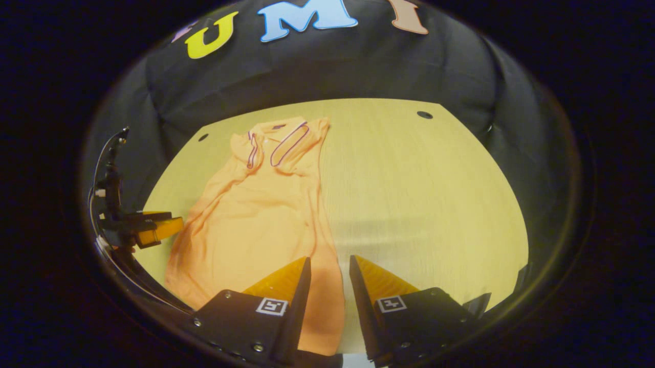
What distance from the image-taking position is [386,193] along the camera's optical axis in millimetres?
248

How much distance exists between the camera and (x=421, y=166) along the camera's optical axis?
27.5 cm

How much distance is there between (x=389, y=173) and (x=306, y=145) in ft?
0.58

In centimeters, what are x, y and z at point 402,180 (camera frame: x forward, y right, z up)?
(26.0, 12.8, 1.6)

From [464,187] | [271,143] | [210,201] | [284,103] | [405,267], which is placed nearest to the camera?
[405,267]

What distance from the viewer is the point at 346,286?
16.6 centimetres

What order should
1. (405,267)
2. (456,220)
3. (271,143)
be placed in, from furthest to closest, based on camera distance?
(271,143), (456,220), (405,267)

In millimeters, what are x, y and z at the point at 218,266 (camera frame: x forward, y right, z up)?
(187, -173, -140)

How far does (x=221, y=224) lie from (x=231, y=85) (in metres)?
0.69

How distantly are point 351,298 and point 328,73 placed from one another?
70.9cm

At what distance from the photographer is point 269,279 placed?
0.10 metres

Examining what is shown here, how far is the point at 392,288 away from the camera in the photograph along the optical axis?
0.08 meters

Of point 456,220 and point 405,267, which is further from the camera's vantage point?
point 456,220

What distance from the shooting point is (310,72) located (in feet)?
1.52

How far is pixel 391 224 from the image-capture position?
21.2 cm

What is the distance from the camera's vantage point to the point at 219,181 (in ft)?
1.00

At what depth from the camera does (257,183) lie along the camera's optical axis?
29.7 cm

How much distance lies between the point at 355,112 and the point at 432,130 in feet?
0.80

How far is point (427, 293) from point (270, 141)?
1.469 feet

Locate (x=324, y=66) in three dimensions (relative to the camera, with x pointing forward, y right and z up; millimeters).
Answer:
(438, -14, 506)

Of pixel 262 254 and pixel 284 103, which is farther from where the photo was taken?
pixel 284 103

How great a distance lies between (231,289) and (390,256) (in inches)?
9.19

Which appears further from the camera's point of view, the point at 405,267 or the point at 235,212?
the point at 235,212
